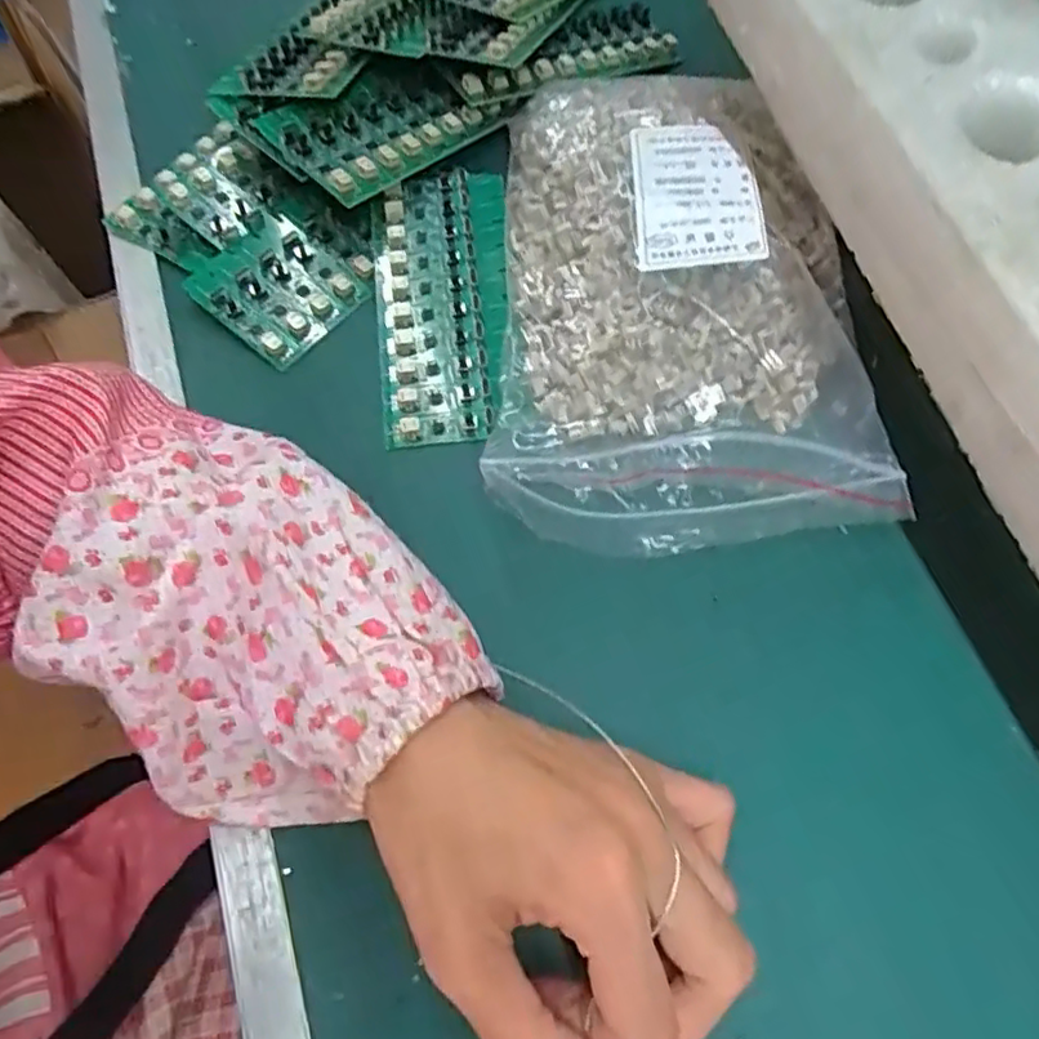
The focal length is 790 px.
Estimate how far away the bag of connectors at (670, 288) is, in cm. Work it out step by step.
Edges: (696, 77), (696, 550)
Actual span ≈ 19.8 cm
Apparent span = 550 - 77 = 473 px
Distance from the camera = focal length × actual span / apparent span = 790 × 19.8 / 473 = 33.1 cm
